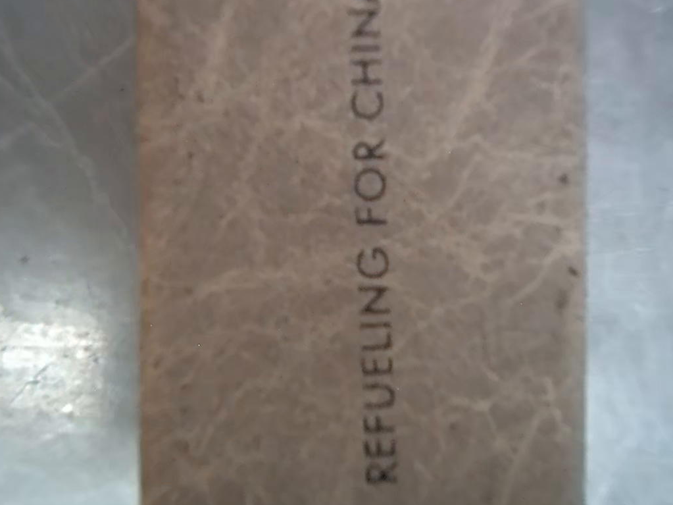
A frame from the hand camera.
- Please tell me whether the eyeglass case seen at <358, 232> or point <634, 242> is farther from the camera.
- point <634, 242>
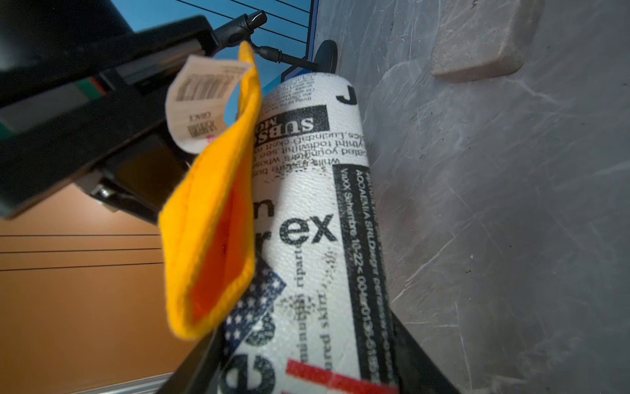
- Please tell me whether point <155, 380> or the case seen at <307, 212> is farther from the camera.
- point <155, 380>
